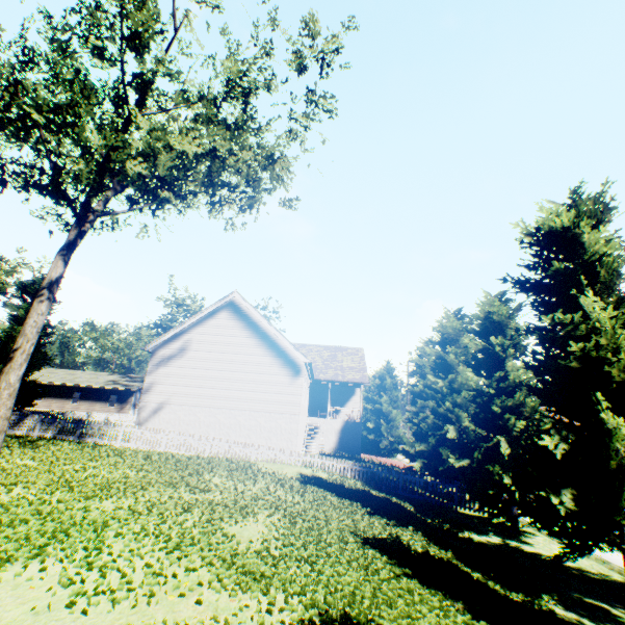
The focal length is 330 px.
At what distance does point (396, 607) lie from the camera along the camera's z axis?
583 centimetres

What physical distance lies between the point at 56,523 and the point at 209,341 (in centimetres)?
1591

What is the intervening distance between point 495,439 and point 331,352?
23125 mm

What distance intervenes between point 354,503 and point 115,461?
1007 cm

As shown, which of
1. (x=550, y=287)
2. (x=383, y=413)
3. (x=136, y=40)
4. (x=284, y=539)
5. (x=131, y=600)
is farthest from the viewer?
(x=383, y=413)

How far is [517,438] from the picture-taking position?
13514mm

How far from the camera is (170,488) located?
10330 millimetres

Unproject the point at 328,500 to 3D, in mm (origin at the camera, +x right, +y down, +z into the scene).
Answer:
(570, 6834, 12019)

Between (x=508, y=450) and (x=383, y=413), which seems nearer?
(x=508, y=450)

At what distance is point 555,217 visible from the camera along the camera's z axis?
10888 millimetres

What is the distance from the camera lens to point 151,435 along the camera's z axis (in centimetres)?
1929

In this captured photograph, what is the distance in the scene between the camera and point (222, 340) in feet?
73.5

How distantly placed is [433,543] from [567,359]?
679cm

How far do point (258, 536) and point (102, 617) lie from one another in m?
4.02

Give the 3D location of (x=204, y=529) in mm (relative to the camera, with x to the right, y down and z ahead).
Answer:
(-2371, 4783, 7317)

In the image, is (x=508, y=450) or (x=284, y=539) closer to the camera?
(x=284, y=539)

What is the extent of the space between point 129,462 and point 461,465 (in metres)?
14.2

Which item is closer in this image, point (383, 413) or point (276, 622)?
point (276, 622)

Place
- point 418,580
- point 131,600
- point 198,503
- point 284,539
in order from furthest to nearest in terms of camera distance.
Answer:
point 198,503 → point 284,539 → point 418,580 → point 131,600

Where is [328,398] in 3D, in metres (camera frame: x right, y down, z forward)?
(1.46, 8.05, 30.79)

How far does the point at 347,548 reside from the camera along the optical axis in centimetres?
801

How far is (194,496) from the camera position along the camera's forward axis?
33.0ft

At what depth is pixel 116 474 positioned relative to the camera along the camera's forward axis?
38.4 feet
